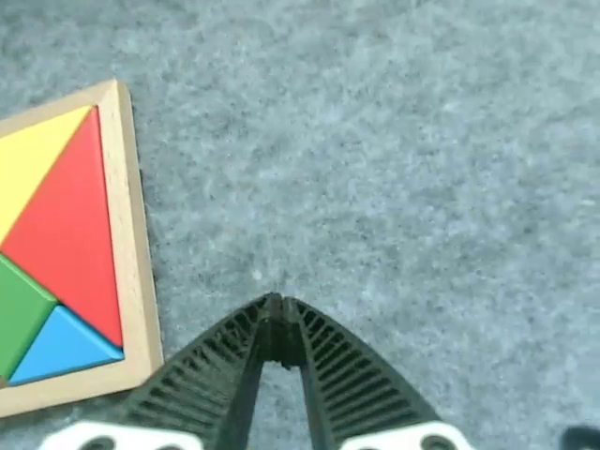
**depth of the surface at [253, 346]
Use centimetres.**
I'd estimate 10.3 cm.

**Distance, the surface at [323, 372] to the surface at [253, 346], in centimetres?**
That's roughly 2.0 cm.

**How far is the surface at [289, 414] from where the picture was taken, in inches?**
5.4 in from the camera.

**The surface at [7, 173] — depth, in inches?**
6.8 in, roughly.

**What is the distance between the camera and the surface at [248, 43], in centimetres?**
It's about 17.1 cm away.

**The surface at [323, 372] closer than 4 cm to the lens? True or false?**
false

